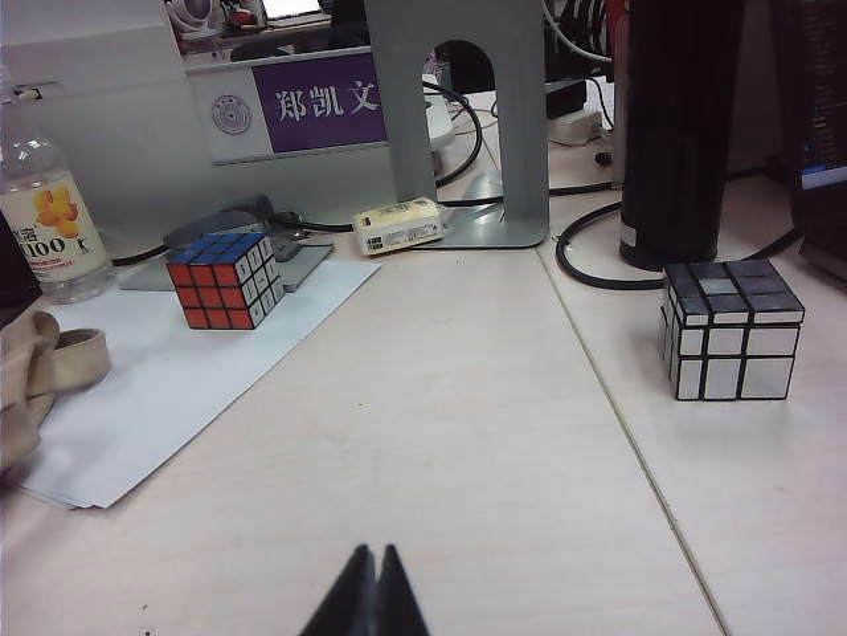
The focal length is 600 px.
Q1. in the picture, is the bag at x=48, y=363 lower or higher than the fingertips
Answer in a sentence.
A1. In the picture, the bag at x=48, y=363 appears higher than the fingertips.

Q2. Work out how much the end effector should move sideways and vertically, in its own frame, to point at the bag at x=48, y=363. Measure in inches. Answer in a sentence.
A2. Aligning the claw with the bag at x=48, y=363 in gripper coordinates takes 10.0 in to the left and 6.2 in down.

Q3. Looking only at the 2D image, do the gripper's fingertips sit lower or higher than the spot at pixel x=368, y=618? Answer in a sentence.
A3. The gripper's fingertips are higher in the 2D image.

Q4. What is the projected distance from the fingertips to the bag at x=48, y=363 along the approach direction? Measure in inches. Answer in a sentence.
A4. The gripper's remaining advance to be level with the bag at x=48, y=363 is 10.4 in.

